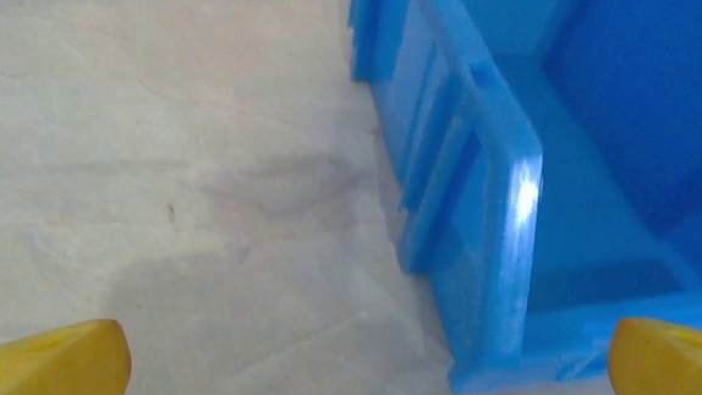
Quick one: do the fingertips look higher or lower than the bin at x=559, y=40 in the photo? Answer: Lower
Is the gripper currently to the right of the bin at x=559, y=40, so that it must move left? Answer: No
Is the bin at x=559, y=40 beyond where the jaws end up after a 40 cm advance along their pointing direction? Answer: No
